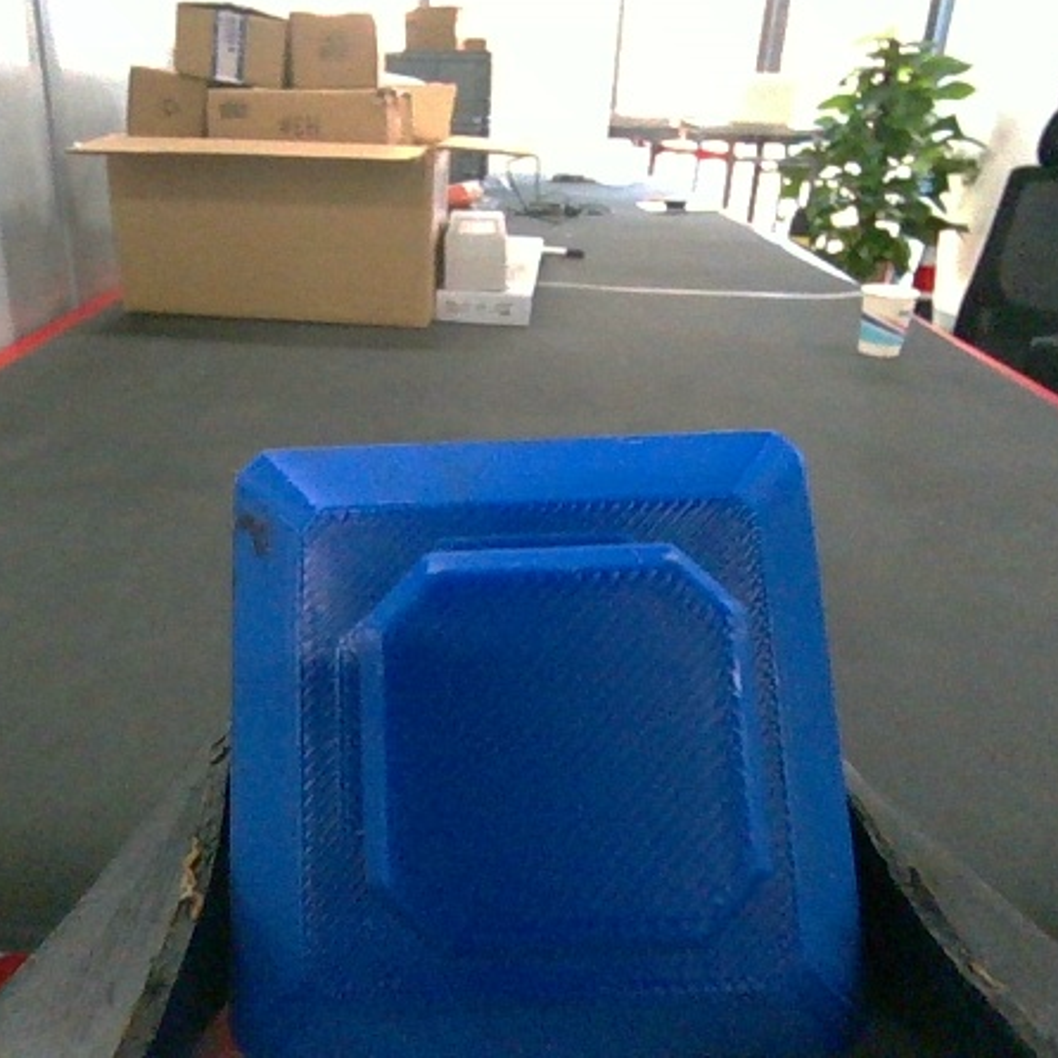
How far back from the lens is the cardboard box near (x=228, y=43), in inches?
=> Depth: 51.9 inches.
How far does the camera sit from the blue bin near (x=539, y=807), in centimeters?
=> Roughly 6.9 centimeters from the viewpoint.
